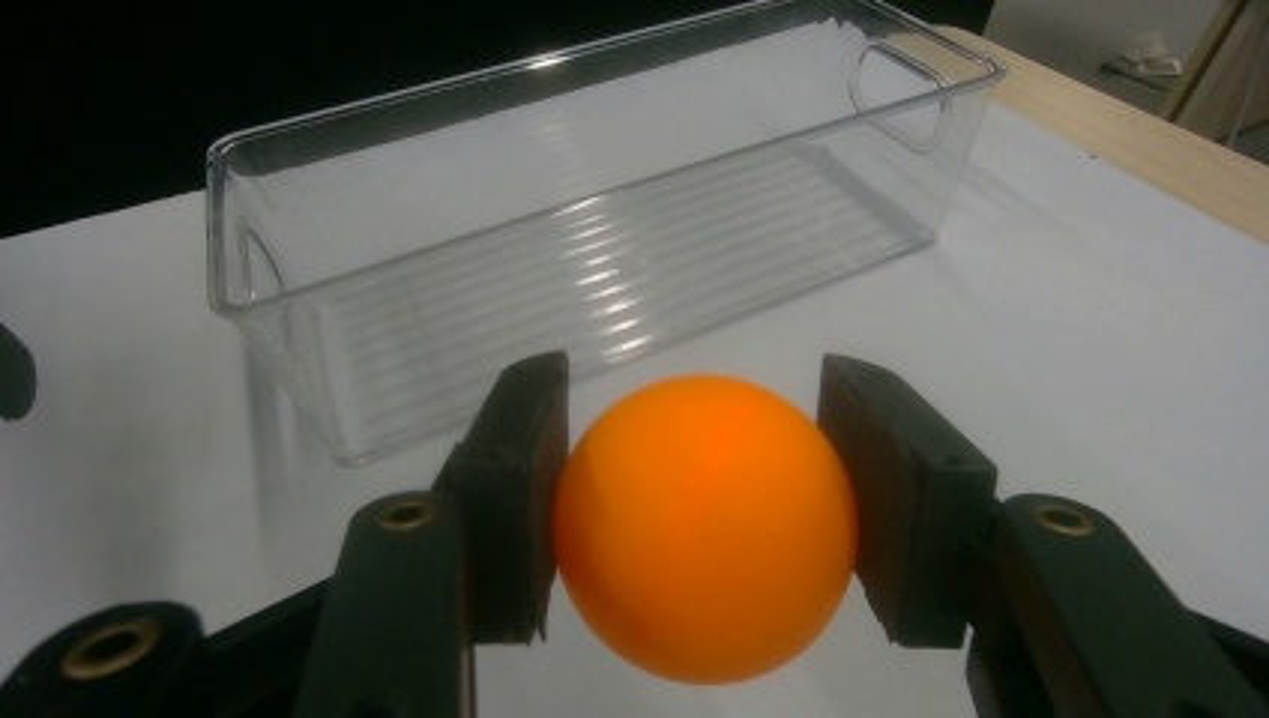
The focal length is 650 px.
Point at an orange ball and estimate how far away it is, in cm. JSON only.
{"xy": [707, 531], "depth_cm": 6.3}
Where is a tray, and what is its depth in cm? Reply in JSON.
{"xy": [579, 201], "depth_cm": 18.6}
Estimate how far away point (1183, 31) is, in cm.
179.5
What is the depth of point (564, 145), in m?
0.273
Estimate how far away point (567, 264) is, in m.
0.200
